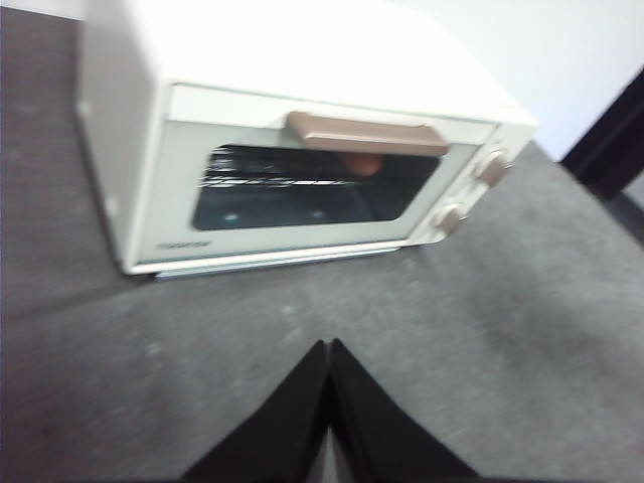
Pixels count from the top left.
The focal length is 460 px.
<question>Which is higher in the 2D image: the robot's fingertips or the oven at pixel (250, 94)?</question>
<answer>The oven at pixel (250, 94).</answer>
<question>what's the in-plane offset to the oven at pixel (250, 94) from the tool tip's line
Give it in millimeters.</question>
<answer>Left: 47 mm and up: 58 mm.</answer>
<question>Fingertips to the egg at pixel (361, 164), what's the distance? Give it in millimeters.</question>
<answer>277 mm.</answer>
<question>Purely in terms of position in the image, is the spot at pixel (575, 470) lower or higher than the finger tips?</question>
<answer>Lower.</answer>
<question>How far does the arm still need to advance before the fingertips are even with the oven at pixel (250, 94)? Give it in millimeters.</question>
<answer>174 mm.</answer>
